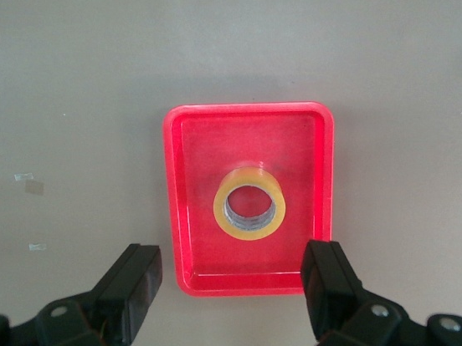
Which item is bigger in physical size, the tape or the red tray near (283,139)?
the red tray
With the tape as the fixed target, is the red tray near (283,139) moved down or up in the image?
down
